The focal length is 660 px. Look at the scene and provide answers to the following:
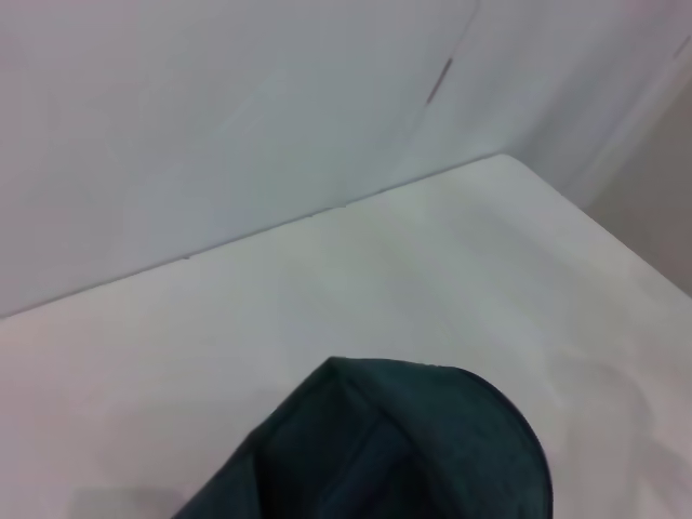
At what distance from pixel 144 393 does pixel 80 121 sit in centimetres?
16.1

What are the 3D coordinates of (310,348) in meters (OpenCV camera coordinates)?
(-0.020, 0.061, 0.467)

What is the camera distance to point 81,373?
0.383 m

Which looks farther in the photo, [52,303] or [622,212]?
[622,212]

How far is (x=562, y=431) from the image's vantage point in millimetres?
510

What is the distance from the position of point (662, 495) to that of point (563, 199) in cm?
38.8

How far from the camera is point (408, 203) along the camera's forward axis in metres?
0.652

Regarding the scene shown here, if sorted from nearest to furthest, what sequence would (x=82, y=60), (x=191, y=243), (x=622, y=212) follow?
(x=82, y=60), (x=191, y=243), (x=622, y=212)

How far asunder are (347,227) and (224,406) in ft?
0.748

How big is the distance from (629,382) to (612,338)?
0.051 m

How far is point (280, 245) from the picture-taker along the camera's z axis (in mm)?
530

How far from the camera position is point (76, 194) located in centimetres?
35.8

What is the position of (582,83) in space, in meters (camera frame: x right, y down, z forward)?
(0.307, -0.227, 0.841)

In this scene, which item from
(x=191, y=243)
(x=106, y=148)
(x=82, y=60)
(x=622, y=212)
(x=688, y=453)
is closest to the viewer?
(x=82, y=60)

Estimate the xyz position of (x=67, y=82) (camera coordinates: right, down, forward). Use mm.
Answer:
(-124, -82, 303)

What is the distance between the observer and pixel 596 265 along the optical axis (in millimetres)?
713

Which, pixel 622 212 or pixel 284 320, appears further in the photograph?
pixel 622 212

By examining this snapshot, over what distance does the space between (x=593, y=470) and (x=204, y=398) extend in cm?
29.3

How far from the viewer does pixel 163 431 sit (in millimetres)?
378

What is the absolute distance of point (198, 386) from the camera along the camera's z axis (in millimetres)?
408

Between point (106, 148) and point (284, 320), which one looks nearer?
point (106, 148)

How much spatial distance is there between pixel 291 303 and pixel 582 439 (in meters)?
0.248

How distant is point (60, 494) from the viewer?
1.090ft
